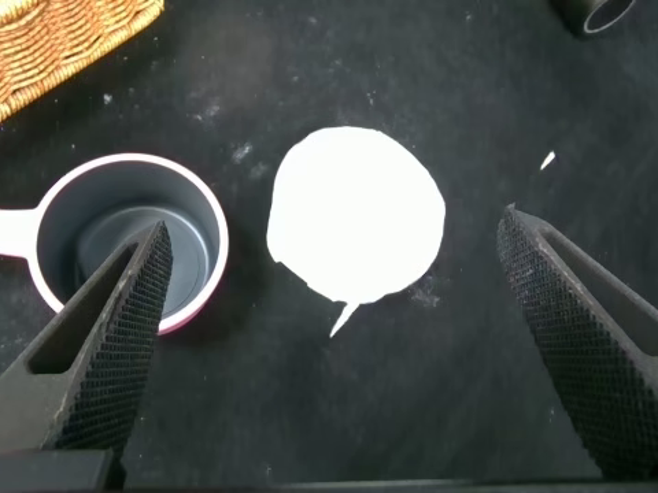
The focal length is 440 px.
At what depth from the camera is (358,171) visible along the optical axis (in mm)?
264

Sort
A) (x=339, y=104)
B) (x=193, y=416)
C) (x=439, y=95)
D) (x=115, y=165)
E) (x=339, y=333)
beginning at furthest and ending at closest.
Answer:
(x=439, y=95) > (x=339, y=104) > (x=339, y=333) > (x=193, y=416) > (x=115, y=165)

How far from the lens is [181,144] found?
27.2cm

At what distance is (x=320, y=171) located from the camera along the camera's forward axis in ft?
0.843

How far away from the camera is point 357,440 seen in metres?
0.248

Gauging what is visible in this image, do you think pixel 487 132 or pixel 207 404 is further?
pixel 487 132

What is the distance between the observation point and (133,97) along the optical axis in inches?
10.67

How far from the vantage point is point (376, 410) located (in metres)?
0.257

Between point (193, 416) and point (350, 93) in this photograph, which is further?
point (350, 93)

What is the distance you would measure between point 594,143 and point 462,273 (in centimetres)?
17.7

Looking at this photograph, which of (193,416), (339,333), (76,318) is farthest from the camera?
(339,333)

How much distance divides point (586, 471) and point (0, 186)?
38.9 centimetres

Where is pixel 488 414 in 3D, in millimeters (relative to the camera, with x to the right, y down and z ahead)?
(97, 102, 277)

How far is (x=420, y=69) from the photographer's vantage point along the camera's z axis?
344mm

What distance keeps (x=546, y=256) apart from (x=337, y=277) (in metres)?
0.146

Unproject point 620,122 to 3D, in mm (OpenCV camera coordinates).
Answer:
(245, -105, 388)

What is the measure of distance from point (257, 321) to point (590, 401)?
18.9cm

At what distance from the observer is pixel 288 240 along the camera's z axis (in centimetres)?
26.1

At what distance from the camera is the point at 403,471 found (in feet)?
0.822

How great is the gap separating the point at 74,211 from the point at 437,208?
20.1 cm

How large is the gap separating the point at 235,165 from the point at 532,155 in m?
0.228

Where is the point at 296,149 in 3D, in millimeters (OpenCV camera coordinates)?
(-19, -56, 257)

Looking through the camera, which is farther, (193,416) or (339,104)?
(339,104)
